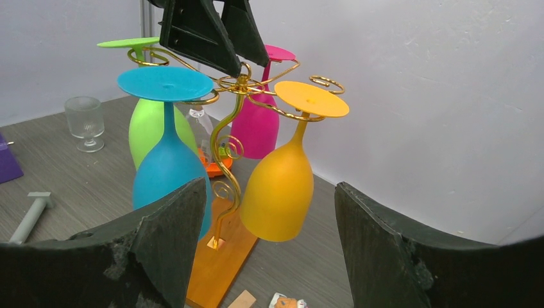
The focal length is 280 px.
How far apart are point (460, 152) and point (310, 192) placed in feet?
1.48

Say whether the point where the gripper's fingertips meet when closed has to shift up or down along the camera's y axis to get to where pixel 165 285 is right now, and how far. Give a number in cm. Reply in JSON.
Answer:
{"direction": "down", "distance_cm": 2.9}

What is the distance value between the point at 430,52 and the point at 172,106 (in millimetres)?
526

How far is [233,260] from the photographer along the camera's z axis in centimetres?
48.0

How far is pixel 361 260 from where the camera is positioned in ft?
0.34

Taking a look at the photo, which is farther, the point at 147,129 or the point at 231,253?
the point at 231,253

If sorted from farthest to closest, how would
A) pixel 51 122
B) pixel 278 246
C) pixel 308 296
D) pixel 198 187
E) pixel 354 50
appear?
1. pixel 51 122
2. pixel 354 50
3. pixel 278 246
4. pixel 308 296
5. pixel 198 187

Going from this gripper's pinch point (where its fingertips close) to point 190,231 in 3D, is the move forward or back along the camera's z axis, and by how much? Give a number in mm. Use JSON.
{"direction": "back", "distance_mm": 26}

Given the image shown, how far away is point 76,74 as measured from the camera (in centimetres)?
80.4

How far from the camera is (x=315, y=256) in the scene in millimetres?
545

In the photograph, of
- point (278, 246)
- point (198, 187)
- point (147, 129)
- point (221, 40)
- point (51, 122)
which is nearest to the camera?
point (198, 187)

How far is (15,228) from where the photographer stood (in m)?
0.46

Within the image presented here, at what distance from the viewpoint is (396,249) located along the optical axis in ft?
0.24

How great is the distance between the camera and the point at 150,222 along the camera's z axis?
0.285 ft

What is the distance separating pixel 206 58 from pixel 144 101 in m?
0.09

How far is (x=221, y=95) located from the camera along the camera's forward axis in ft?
2.85

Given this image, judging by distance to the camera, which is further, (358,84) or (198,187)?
(358,84)

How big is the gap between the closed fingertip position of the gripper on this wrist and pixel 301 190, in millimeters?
153

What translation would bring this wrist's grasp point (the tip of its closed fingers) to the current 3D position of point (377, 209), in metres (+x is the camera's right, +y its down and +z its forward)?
(0.041, 0.003, -0.049)

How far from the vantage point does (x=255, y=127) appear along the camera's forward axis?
0.44 metres

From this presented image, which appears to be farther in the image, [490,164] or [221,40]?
[490,164]

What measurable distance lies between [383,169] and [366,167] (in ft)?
0.13

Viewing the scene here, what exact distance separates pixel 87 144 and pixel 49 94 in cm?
28.3

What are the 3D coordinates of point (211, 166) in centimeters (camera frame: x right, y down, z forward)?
(-14.6, 2.7, 65.0)

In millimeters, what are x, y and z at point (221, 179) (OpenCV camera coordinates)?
(-126, 59, 664)

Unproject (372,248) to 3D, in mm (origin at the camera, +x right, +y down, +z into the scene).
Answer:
(33, 31, 92)
